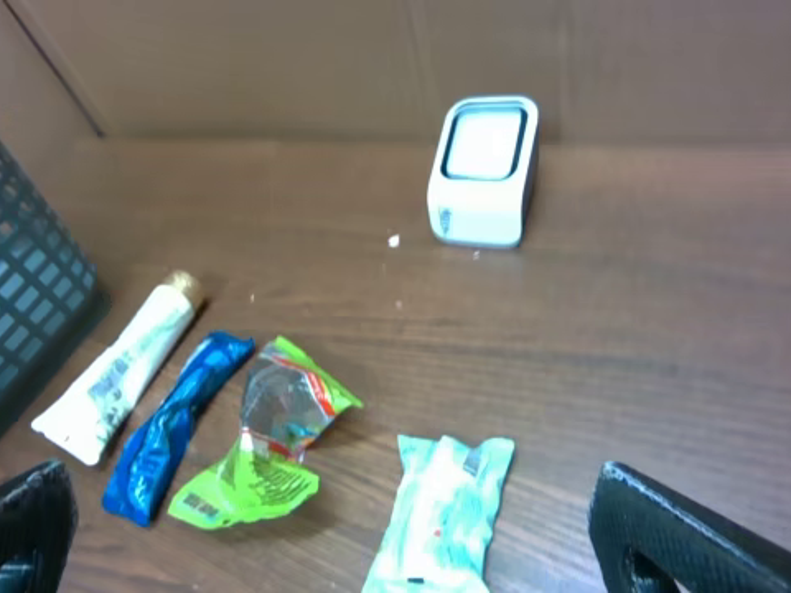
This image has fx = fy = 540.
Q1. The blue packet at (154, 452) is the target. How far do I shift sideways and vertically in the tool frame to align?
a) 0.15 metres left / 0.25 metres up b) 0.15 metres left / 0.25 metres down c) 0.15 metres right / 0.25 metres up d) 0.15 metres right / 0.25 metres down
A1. b

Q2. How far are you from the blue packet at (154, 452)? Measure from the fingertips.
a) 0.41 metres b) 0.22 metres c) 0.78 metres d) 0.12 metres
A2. a

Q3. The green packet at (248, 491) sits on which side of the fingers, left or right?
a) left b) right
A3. a

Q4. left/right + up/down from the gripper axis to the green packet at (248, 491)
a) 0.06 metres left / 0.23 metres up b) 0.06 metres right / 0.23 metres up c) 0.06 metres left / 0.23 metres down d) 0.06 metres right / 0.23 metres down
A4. c

